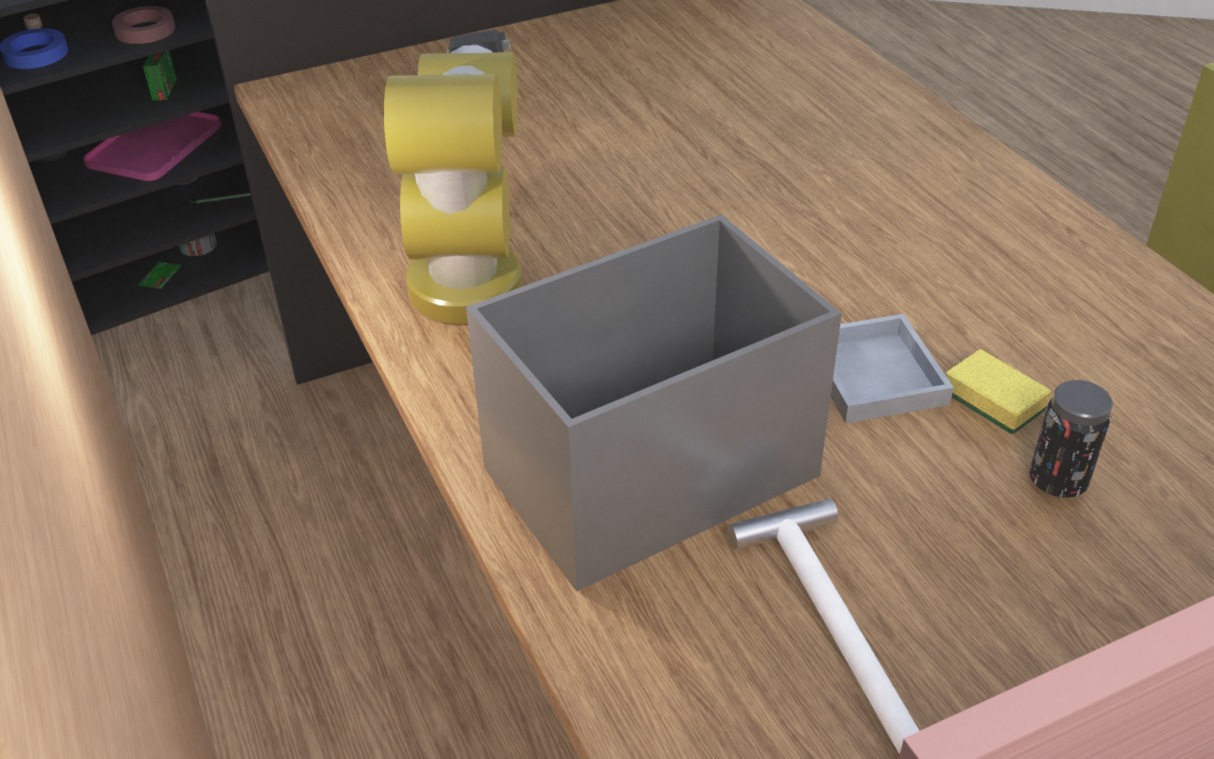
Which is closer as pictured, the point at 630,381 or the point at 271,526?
the point at 630,381

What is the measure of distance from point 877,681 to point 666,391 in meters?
0.318

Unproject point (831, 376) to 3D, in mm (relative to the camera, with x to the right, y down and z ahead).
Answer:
(223, -3, 1253)

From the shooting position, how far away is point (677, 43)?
83.39 inches

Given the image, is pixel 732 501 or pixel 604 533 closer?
pixel 604 533

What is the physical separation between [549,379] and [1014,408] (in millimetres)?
508

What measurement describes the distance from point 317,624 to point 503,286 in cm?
75.6

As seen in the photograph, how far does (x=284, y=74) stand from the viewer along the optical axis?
80.96 inches

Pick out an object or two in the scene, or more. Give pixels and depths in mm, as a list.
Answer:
- hammer (829,603): 1186 mm
- sponge (997,391): 1399 mm

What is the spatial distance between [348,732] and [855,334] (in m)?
0.953

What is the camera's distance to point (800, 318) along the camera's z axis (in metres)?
1.255

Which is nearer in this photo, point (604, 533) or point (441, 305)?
point (604, 533)

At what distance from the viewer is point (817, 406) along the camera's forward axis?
127.0 cm

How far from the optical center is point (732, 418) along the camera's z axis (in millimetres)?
1207

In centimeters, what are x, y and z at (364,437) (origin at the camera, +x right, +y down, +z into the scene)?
(-44.8, 10.8, 233.1)

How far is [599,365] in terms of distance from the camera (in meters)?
1.357

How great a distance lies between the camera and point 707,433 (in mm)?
1199

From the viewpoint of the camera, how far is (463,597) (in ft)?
6.707
